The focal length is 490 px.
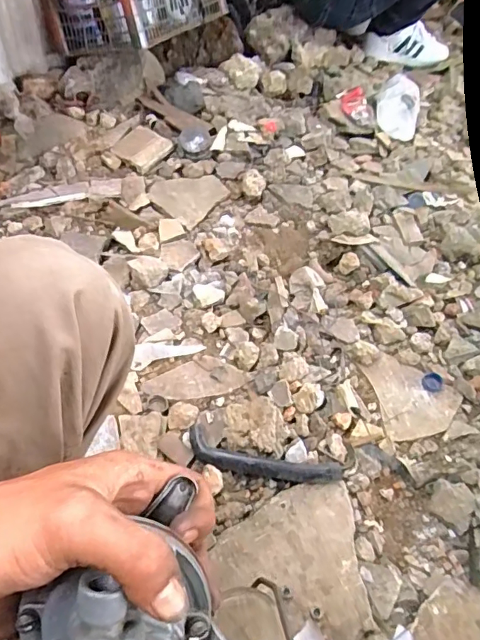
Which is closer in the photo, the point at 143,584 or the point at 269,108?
the point at 143,584

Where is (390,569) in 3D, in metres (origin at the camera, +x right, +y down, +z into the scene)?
(0.181, 0.301, 0.594)

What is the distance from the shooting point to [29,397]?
0.826 feet

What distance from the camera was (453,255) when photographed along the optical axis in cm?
87.4

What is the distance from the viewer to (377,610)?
1.852ft

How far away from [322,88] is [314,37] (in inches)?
9.75

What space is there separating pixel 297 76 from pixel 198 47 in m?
0.24

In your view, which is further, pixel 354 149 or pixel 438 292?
pixel 354 149

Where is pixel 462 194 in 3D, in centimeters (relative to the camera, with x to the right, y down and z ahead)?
(44.2, -24.8, 97.8)

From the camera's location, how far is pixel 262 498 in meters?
0.64

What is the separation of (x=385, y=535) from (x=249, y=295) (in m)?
0.40

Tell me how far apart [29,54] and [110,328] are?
1054 mm

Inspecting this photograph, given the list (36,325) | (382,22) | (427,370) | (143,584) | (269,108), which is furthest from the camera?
(382,22)

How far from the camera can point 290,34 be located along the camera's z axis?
1.24 metres

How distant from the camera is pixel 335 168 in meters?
1.02

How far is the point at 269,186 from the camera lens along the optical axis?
95.9cm

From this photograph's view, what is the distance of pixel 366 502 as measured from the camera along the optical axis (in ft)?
2.13

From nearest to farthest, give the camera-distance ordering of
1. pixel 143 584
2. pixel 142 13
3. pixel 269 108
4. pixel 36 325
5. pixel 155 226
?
pixel 143 584 < pixel 36 325 < pixel 155 226 < pixel 142 13 < pixel 269 108

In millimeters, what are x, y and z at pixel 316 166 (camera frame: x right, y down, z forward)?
(159, -318, 1023)

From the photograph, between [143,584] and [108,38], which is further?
[108,38]

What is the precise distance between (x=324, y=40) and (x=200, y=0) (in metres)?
0.41

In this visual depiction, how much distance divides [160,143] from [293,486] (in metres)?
0.70

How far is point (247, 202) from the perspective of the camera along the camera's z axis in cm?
94.6
